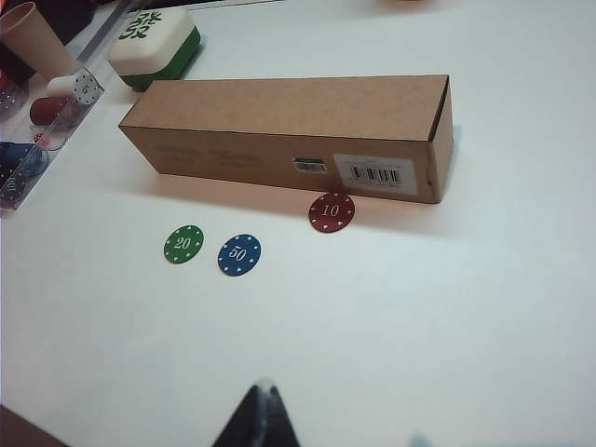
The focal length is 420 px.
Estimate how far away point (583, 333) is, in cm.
24.4
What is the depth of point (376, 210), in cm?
33.6
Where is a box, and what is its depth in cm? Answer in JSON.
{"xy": [367, 135], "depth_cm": 29.2}
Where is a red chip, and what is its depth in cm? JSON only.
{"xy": [331, 209], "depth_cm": 34.9}
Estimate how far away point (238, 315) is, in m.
0.323
